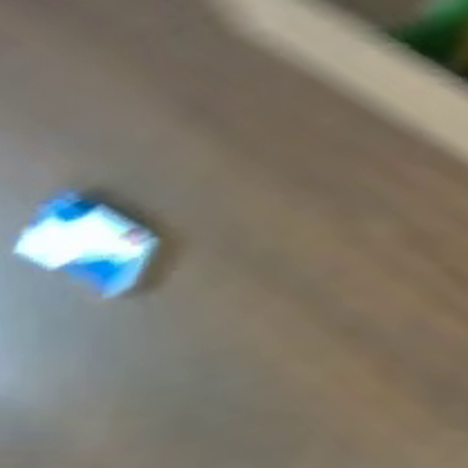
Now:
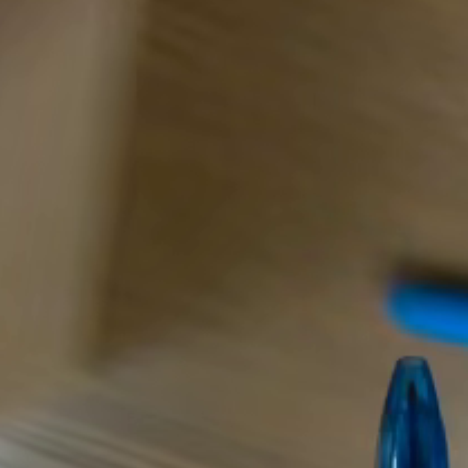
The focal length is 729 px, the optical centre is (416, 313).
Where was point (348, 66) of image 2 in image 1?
out of view
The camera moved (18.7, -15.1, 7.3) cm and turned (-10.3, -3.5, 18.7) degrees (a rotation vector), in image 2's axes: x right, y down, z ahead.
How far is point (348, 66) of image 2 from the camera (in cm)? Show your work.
Match in image 1: out of view, so can't triangulate
Depth ≈ 22.9 cm
